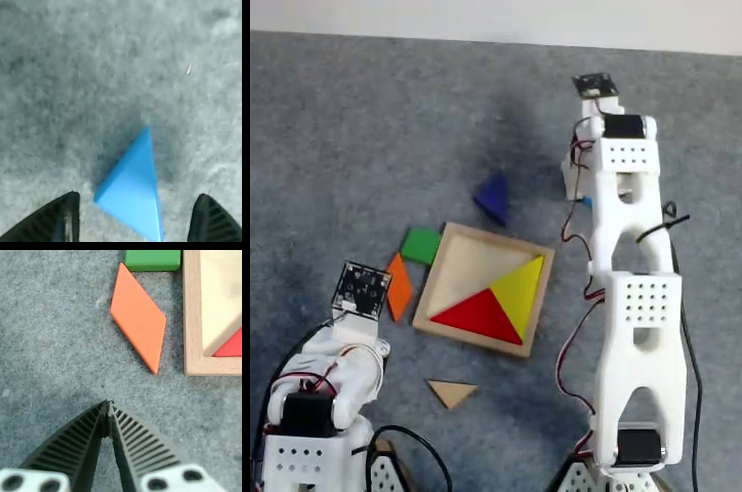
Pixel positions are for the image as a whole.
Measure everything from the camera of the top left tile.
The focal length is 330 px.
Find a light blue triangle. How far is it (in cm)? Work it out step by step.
Position in the image: (135, 188)
Edges: (95, 193), (156, 186)
Size in pixels = √((156 - 95)² + (193 - 186)²) = 61 px
Physical size ≈ 2.4 cm
Depth = focal length · physical size / size in pixels = 330 · 2.4 / 61 = 13.0 cm
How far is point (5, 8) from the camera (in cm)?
11.8
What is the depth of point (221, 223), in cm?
10.3
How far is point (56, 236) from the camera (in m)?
0.101
